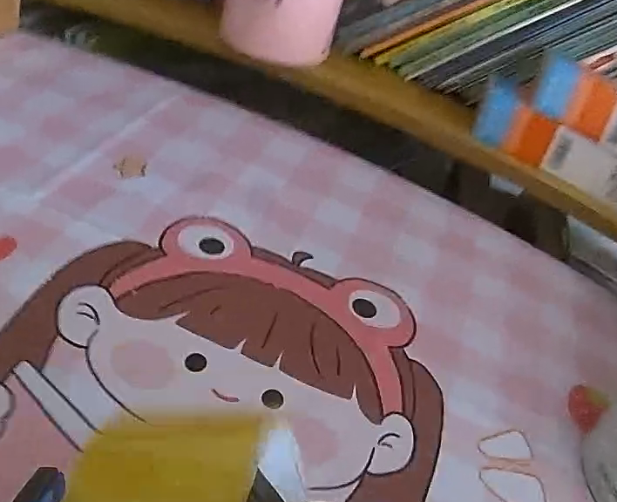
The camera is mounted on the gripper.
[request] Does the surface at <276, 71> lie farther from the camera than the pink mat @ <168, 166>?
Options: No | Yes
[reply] Yes
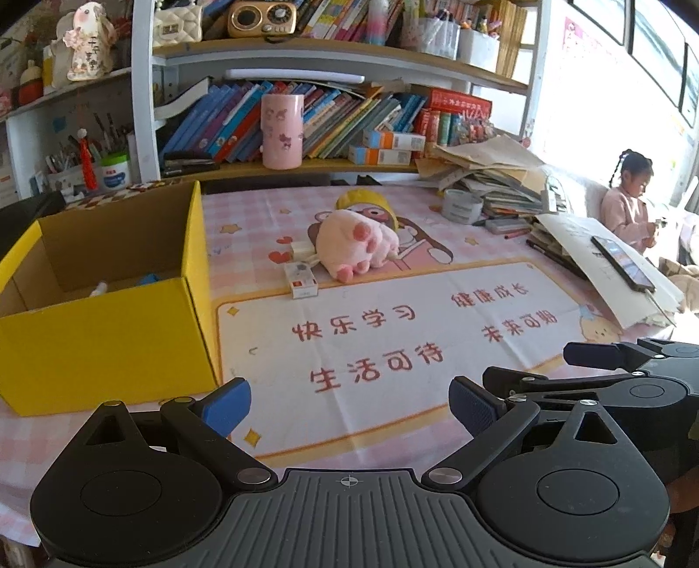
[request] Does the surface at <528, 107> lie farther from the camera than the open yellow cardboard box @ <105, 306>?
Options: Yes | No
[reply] Yes
